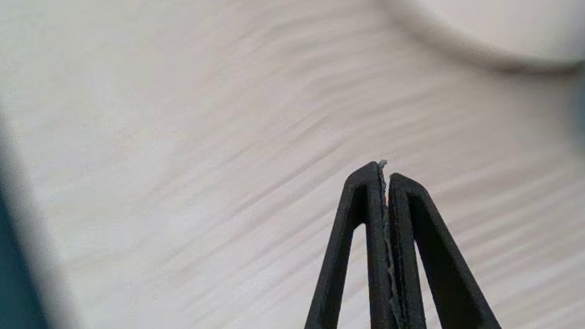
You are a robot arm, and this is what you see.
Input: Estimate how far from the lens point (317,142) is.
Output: 33.7 cm from the camera.
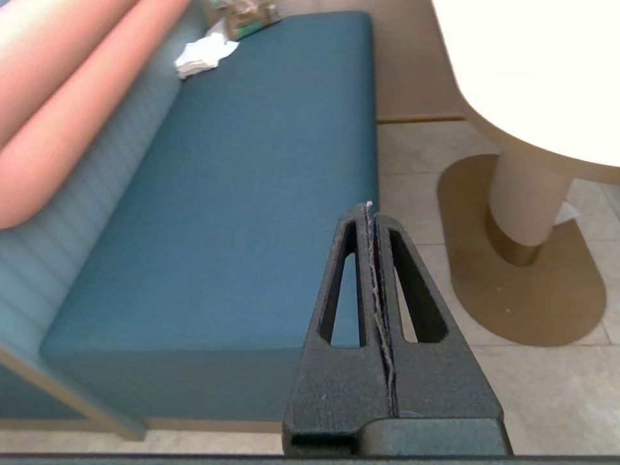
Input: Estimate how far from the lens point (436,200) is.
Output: 133.7 cm from the camera.
